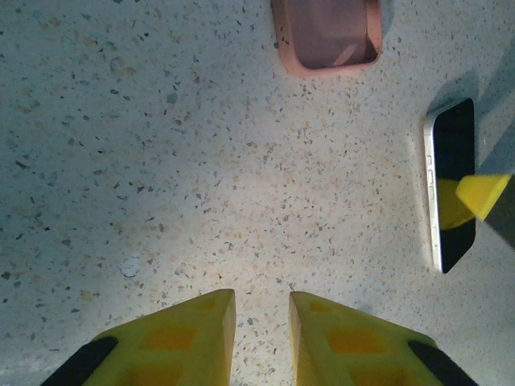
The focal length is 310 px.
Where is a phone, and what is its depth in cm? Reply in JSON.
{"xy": [449, 142], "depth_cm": 25.1}
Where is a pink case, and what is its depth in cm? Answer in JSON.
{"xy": [326, 36], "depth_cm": 17.1}
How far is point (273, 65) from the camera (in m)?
0.157
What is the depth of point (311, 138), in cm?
17.8
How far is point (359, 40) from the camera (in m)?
0.188
